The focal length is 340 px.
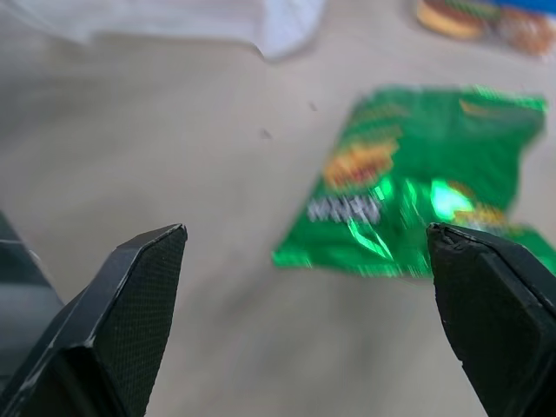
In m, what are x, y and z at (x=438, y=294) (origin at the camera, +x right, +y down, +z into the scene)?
(0.045, 0.024, 0.093)

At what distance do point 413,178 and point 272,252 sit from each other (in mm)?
86

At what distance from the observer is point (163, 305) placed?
3.29 inches

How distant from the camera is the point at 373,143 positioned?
21.0cm

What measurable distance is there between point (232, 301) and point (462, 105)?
0.202m

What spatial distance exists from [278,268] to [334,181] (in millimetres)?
62

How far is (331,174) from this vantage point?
20.8 cm

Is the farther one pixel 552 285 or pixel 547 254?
pixel 547 254

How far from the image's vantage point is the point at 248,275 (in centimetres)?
17.9

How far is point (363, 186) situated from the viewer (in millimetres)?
190

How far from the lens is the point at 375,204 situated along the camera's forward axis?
0.183 m

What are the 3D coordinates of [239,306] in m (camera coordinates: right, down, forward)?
(-0.016, 0.046, 0.161)

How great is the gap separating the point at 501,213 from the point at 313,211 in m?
0.098

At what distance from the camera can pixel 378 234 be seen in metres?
0.180

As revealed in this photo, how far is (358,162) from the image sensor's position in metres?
0.203

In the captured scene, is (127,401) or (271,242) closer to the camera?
(127,401)

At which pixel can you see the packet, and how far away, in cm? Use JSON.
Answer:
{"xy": [416, 182], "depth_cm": 18.0}
